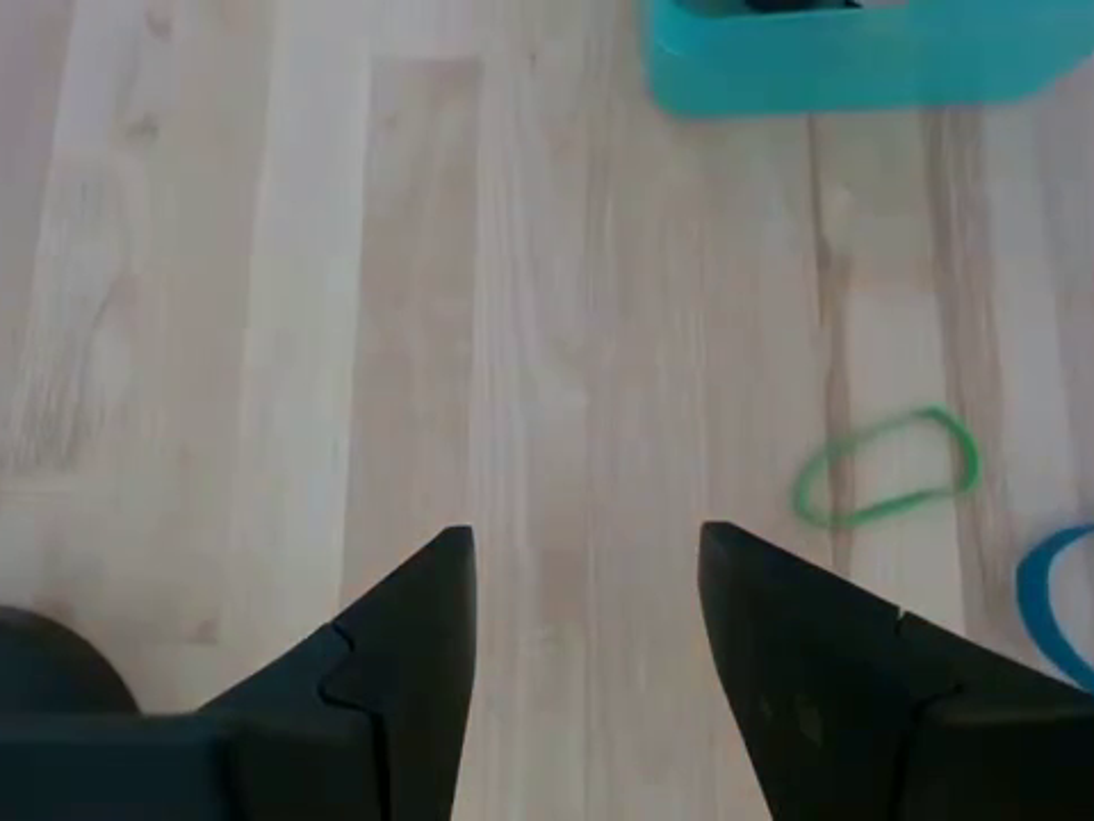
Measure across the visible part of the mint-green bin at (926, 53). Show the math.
True size ≈ 16.4 cm
Edge pixels: (646, 58), (1083, 58)
Size in the image = 1083 - 646 = 437 px
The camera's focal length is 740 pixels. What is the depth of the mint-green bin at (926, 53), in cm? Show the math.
Distance = focal length × true size / size in the image = 740 × 16.4 / 437 = 27.8 cm
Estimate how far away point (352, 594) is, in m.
0.278
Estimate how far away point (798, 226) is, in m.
0.301
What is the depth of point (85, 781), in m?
0.035
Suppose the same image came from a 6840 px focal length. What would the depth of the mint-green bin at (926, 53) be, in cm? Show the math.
Distance = focal length × true size / size in the image = 6840 × 16.4 / 437 = 256.7 cm
